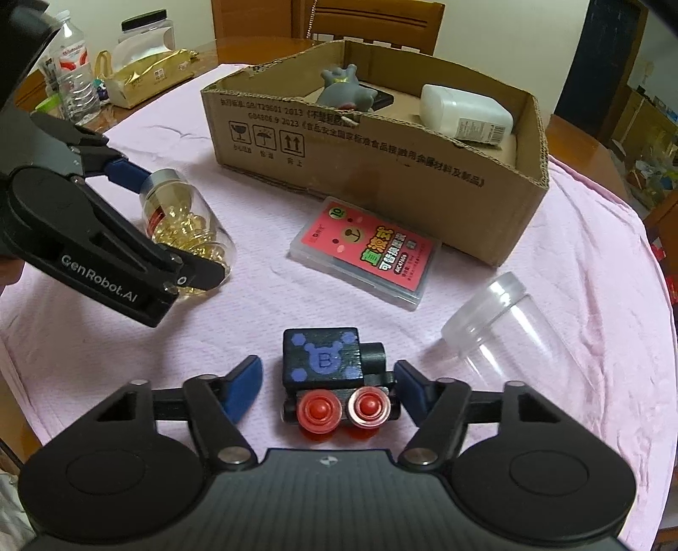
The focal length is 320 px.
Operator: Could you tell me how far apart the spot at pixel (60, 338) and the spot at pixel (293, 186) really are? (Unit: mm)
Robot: about 210 millimeters
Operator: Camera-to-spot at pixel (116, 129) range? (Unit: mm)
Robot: about 315 millimeters
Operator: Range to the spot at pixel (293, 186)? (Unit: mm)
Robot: about 233 millimeters
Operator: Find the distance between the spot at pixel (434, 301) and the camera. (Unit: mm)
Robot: about 186 millimeters
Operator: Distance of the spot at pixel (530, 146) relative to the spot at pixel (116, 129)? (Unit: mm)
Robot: about 481 millimeters
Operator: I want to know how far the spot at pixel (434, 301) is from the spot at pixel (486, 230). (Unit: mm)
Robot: about 56 millimeters
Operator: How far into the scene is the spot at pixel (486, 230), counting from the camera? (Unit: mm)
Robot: about 176 millimeters
